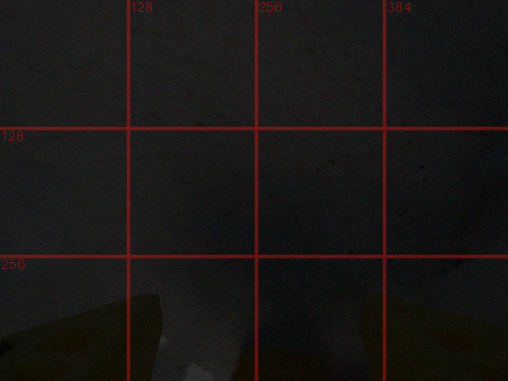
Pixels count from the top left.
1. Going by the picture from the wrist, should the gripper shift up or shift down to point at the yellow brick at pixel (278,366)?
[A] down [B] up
[A]
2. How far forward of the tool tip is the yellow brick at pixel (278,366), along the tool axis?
0.4 inches
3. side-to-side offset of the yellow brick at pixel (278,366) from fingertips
0.3 inches right
